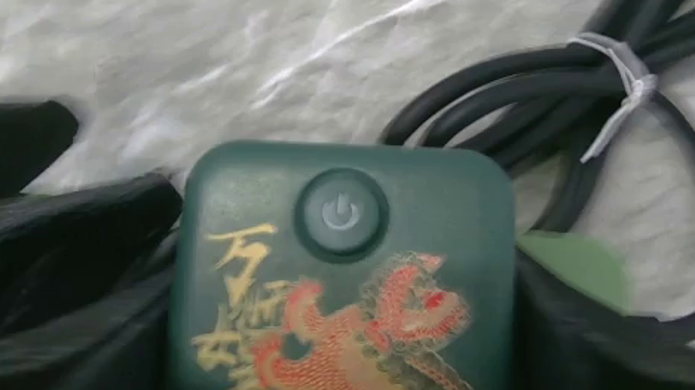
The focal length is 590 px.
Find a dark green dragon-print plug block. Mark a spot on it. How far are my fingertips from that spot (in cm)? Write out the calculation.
Where the fingertips would meet: at (359, 248), depth ≈ 14.9 cm
Dark green dragon-print plug block: at (342, 321), depth ≈ 9.1 cm
Ahead = object depth - fingertip depth = 9.1 - 14.9 = -5.8 cm
Right of the fingertips ≈ -0.1 cm
Down from the fingertips ≈ 0.4 cm
Distance = √(ahead² + right² + down²) = √((-5.8)² + (-0.1)² + 0.4²) = 5.8 cm
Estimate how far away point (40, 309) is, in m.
0.120
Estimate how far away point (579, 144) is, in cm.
19.8
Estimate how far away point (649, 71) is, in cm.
20.0
